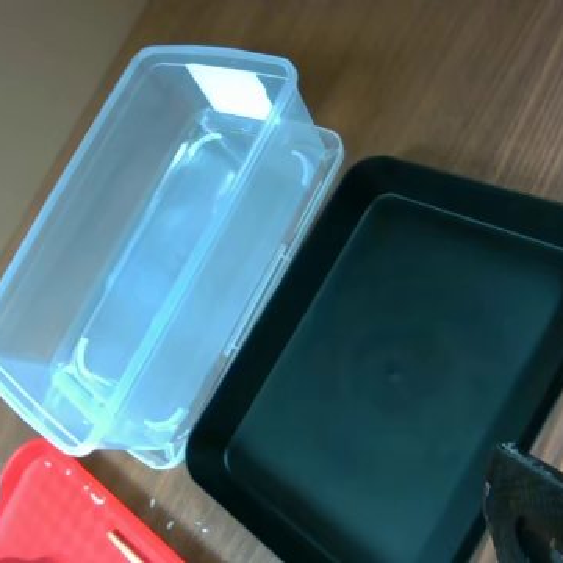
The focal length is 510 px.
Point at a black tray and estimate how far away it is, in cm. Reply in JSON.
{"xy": [402, 368], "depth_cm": 34.7}
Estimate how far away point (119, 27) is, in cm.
64.8
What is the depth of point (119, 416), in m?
0.339
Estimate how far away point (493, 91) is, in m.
0.387
